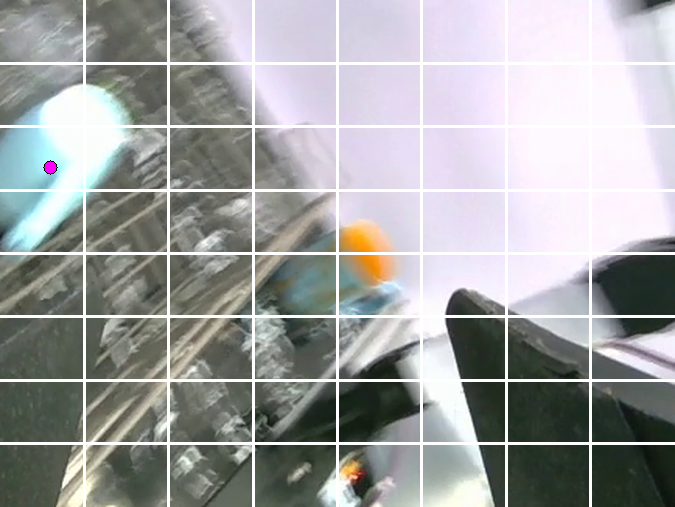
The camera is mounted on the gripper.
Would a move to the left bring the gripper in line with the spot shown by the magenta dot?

Yes

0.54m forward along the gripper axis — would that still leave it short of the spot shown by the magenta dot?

No

